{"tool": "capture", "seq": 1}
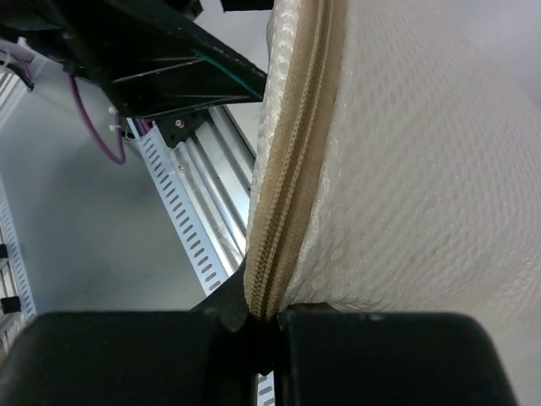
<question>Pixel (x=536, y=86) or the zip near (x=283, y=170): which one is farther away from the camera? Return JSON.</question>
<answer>{"value": "pixel (x=536, y=86)"}</answer>
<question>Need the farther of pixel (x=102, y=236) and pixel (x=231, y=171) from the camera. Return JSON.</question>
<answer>{"value": "pixel (x=102, y=236)"}</answer>
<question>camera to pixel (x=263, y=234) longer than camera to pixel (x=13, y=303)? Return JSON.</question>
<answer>{"value": false}</answer>
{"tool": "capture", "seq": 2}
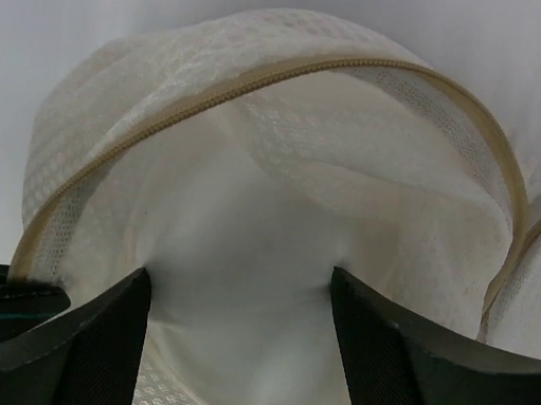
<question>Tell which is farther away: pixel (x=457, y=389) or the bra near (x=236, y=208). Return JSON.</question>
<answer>{"value": "bra near (x=236, y=208)"}</answer>
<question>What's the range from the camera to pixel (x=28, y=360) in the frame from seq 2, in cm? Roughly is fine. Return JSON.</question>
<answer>{"value_cm": 7}</answer>
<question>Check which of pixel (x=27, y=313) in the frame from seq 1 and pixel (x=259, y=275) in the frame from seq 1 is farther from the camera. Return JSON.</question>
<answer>{"value": "pixel (x=27, y=313) in the frame from seq 1"}</answer>
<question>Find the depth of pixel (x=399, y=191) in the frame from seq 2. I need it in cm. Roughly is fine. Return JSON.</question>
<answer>{"value_cm": 13}</answer>
